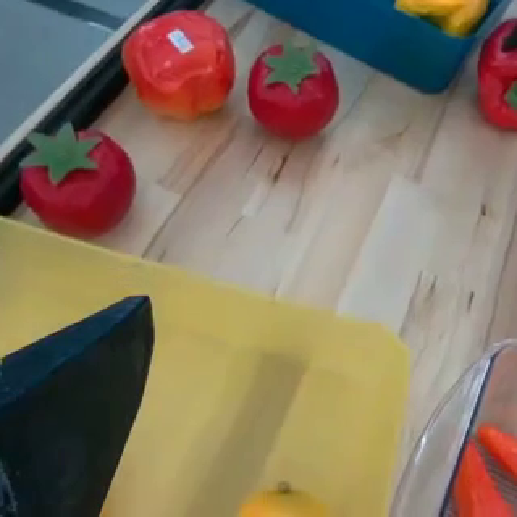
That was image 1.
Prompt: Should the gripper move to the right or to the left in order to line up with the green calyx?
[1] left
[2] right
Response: 1

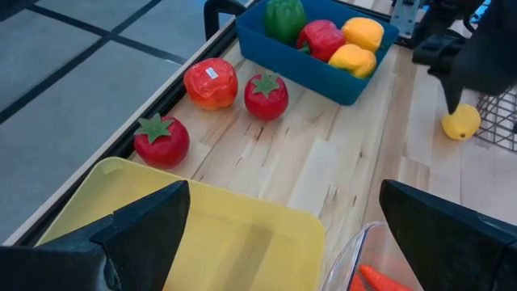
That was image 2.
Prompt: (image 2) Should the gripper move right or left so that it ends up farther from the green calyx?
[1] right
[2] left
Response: 1

